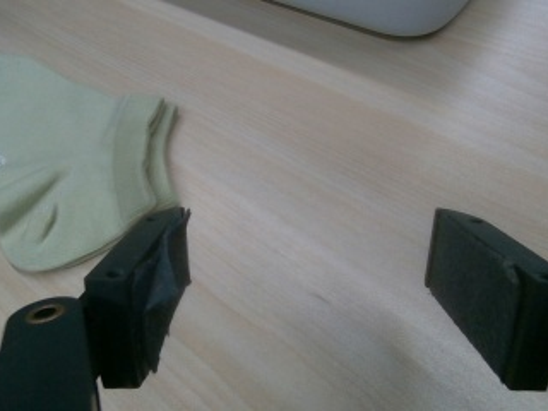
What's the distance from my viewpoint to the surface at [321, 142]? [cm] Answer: Close to 17.9 cm.
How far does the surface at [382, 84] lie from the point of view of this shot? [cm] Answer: Looks like 19.4 cm.
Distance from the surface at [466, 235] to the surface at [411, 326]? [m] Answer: About 0.058 m.
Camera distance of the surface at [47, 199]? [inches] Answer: It's about 7.2 in away.
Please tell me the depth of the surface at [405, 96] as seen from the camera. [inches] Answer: About 7.4 in from the camera.
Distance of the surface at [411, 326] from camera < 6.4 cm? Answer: No
